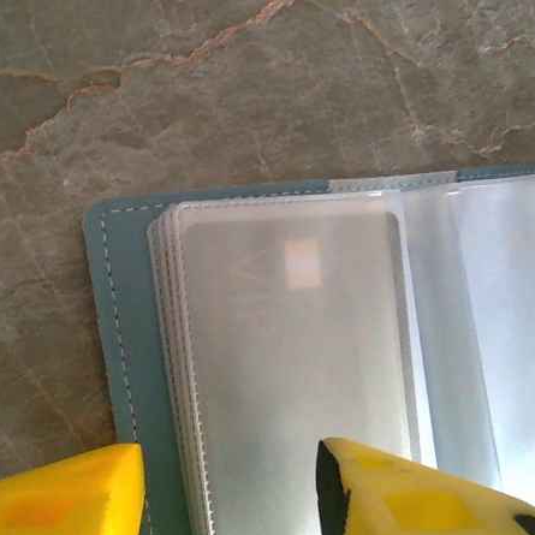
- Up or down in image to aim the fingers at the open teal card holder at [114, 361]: up
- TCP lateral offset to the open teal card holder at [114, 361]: left by 24mm
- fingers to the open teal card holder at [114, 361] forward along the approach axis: 14mm
